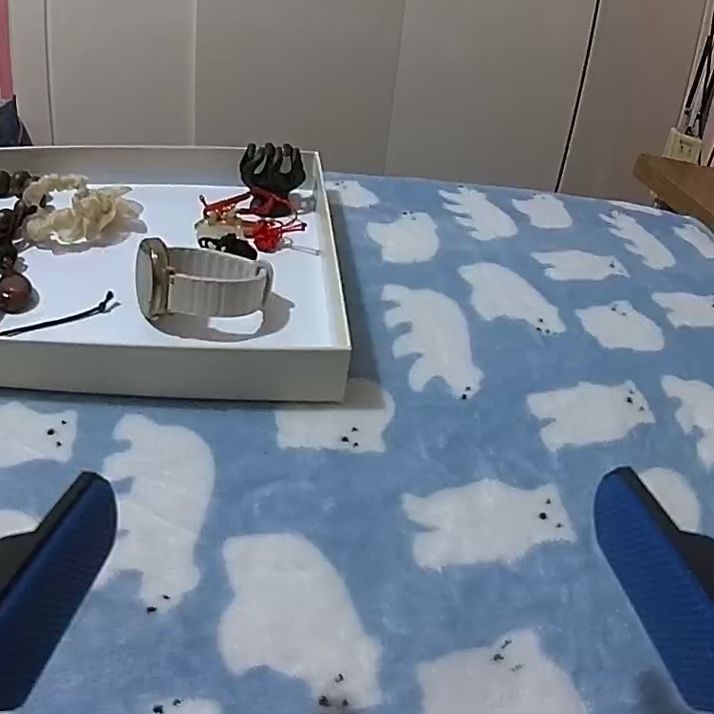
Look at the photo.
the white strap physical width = 53mm
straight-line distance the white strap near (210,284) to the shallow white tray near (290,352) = 63mm
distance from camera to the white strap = 291mm
